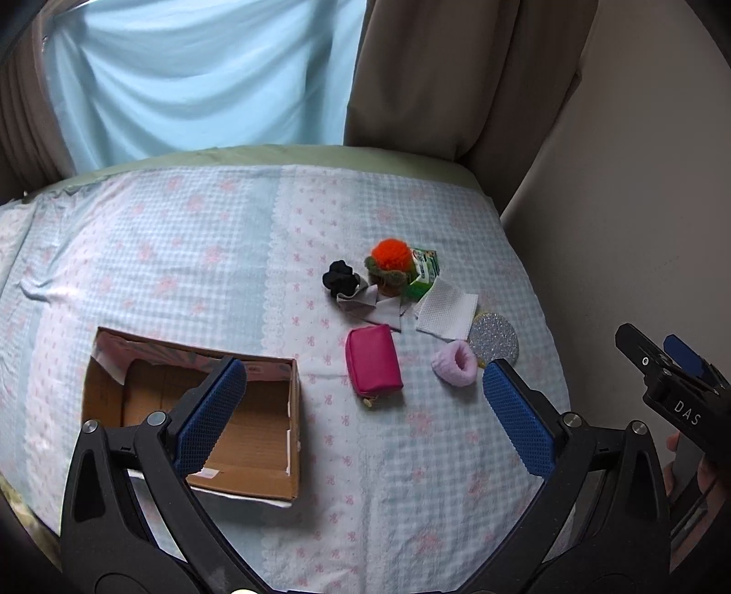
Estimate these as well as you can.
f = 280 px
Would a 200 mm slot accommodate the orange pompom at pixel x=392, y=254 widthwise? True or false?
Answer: true
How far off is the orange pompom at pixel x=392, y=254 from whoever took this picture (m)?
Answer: 0.460 m
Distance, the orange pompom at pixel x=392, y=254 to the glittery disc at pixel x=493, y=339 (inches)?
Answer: 9.2 in
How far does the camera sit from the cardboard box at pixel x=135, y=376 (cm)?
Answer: 32.0 cm
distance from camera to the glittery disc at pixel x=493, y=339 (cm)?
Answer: 45.8 cm
